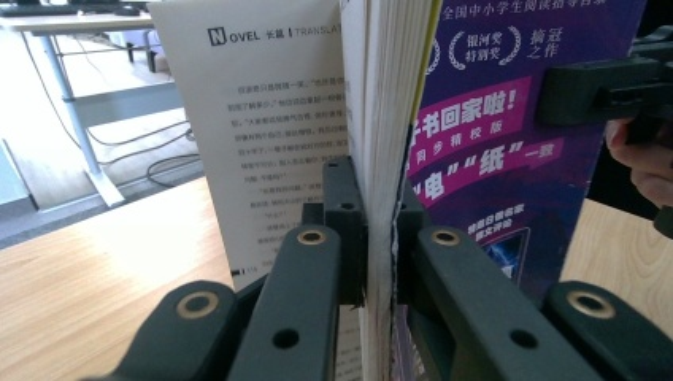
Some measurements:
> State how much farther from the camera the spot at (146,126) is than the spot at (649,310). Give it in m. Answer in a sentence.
It's 1.836m deeper.
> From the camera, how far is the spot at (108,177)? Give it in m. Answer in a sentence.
Its depth is about 1.647m.
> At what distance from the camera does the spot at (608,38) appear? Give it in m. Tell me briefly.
Approximately 0.142m.
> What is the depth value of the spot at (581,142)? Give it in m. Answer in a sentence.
That's 0.163m.
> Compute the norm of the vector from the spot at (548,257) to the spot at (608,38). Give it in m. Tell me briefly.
Straight line: 0.116m.
